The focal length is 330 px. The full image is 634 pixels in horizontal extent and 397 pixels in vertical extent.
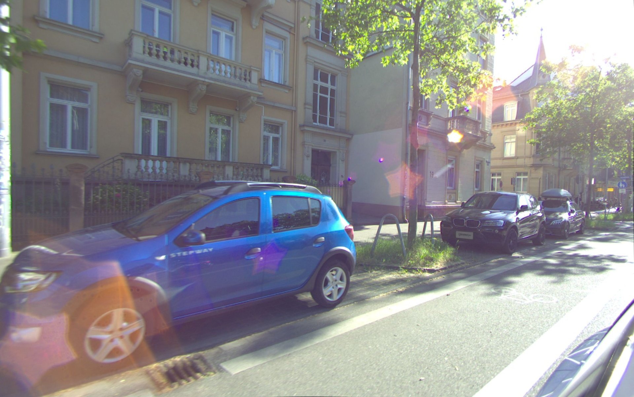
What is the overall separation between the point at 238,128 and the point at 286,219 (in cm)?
1022

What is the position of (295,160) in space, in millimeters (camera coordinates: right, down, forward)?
(-851, -1578, 16015)

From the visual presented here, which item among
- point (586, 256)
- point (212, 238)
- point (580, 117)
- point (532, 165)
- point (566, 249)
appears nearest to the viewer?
point (212, 238)

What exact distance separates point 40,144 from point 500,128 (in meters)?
35.8

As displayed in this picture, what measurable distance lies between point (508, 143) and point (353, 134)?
22.6 meters

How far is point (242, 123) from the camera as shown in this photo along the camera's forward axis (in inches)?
565

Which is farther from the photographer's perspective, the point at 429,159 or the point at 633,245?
the point at 429,159

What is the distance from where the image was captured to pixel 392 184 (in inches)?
626

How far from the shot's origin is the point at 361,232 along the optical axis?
444 inches

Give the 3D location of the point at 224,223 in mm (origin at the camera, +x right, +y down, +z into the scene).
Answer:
(-1235, 385, 4594)

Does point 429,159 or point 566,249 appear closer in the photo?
point 566,249

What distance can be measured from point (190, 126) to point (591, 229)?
18658 mm

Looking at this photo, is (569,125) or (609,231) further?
(569,125)

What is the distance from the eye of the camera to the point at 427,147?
16.7 metres

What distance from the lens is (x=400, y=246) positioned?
24.4 feet

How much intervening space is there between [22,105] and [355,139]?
1360cm

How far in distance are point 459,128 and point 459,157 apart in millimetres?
2151

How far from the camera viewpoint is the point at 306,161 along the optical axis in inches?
637

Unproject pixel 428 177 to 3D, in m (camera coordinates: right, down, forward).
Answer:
(5.96, -0.83, 16.81)

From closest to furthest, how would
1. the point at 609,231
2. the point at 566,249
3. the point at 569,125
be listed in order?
1. the point at 566,249
2. the point at 609,231
3. the point at 569,125

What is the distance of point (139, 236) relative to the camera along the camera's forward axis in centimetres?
305

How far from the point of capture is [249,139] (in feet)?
47.9

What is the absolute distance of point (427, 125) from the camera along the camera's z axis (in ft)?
53.4
